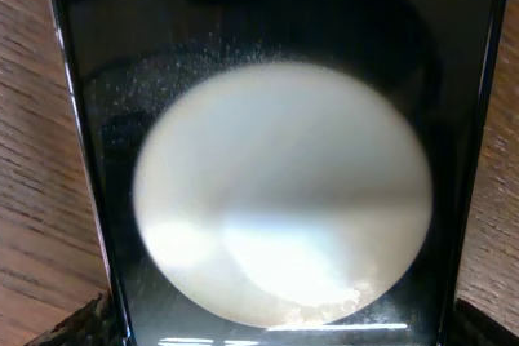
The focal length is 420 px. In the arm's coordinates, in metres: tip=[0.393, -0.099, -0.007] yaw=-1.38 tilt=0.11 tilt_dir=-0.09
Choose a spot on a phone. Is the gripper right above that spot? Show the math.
Phone: at (178, 10)
Where the gripper would land: (288, 320)
Gap right in the picture ≈ -0.018 m
Gap up in the picture ≈ 0.066 m
Picture right, in the arm's axes = (cos(yaw), sin(yaw)) = (cos(-1.38), sin(-1.38)) = (0.190, -0.982)
Picture up, in the arm's axes = (-sin(yaw), cos(yaw)) = (0.982, 0.190)
Move = gap right × picture right + gap up × picture up = -0.018 × (0.190, -0.982) + 0.066 × (0.982, 0.190) = (0.061, 0.030) m
Goal = tip + move = (0.393, -0.099) + (0.061, 0.030) = (0.454, -0.069) m
Distance to move = √(0.061² + 0.030²) = 0.068 m
Lined up (within 0.02 m)? 0.068 ≥ 0.02, so no
